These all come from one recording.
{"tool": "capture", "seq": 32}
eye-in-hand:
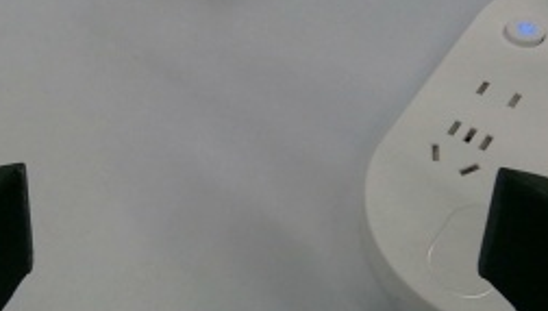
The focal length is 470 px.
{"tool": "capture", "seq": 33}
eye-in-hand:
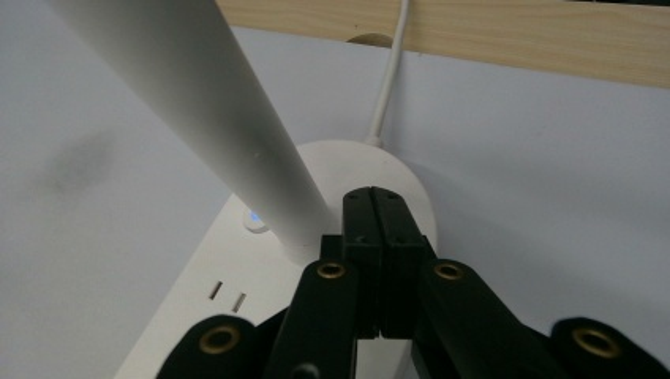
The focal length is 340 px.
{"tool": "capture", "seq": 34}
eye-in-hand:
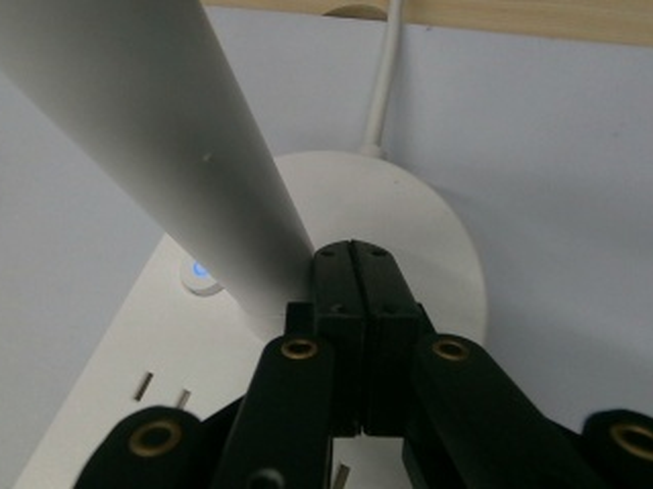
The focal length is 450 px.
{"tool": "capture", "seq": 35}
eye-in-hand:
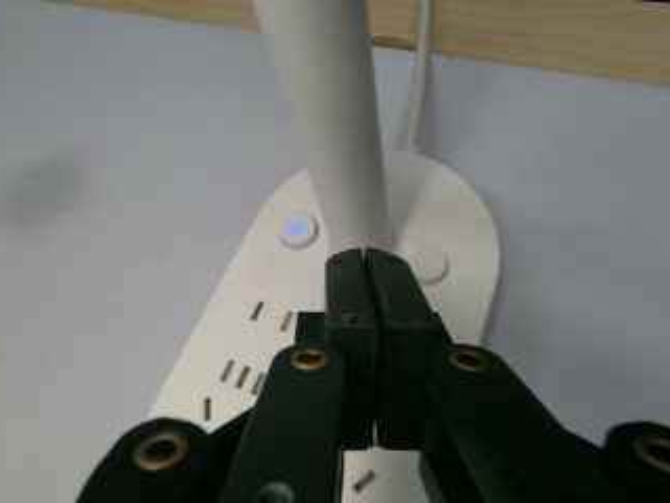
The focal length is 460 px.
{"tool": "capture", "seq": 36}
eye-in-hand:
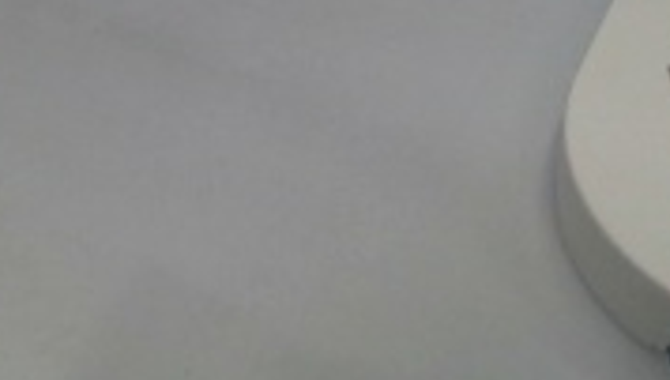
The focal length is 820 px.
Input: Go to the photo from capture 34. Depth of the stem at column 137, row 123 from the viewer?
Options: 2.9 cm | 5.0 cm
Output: 5.0 cm
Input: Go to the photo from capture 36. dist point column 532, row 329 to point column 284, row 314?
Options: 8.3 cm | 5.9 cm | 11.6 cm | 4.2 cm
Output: 5.9 cm
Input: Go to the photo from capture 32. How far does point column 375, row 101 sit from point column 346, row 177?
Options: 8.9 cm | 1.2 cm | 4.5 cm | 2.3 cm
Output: 4.5 cm
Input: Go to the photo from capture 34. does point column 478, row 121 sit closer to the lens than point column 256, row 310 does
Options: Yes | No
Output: No
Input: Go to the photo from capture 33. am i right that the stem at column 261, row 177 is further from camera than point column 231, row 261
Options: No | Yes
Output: No
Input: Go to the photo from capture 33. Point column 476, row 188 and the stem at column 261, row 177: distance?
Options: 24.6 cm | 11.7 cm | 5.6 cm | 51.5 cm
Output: 11.7 cm
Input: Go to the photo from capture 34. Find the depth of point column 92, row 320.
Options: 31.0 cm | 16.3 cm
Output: 16.3 cm
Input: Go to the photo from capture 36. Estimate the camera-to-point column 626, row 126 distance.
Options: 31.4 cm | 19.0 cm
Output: 19.0 cm
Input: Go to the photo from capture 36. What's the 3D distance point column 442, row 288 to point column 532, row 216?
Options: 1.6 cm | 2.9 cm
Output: 2.9 cm
